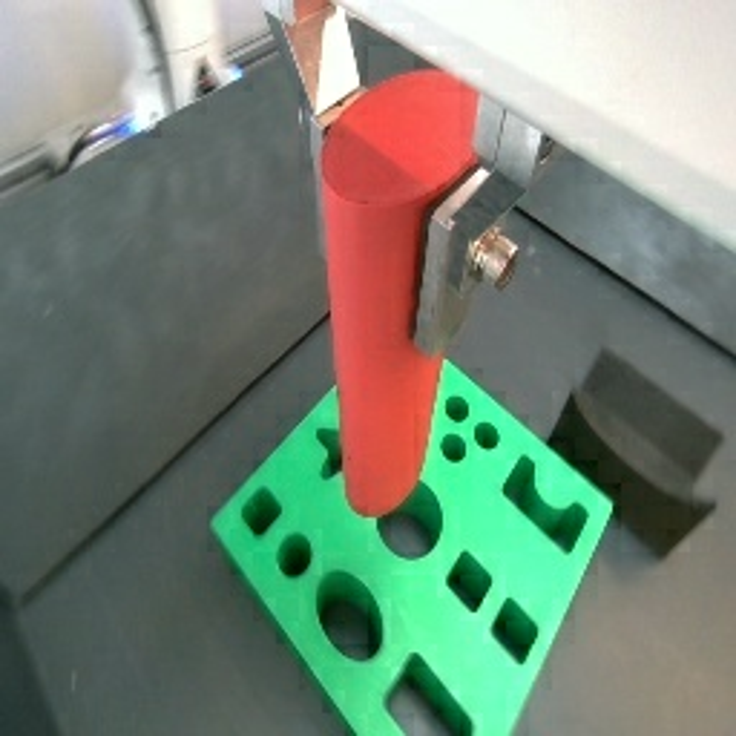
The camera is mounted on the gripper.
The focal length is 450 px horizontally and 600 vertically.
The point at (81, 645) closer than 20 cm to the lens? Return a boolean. False
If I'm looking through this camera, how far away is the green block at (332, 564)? ~34.1 cm.
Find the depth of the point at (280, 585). ~33.3 cm.
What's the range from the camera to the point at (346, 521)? ~35.7 cm.
